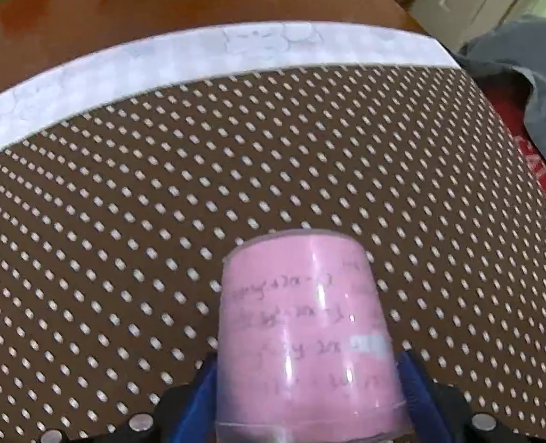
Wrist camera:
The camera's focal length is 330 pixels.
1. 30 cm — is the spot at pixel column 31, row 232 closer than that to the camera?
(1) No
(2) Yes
2
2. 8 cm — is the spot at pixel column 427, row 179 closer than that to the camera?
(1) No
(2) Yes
1
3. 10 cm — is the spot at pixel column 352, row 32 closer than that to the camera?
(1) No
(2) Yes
1
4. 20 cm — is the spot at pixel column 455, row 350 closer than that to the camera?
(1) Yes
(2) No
1
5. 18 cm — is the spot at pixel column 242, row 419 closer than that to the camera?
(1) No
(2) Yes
2
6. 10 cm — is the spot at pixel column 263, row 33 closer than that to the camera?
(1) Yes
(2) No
2
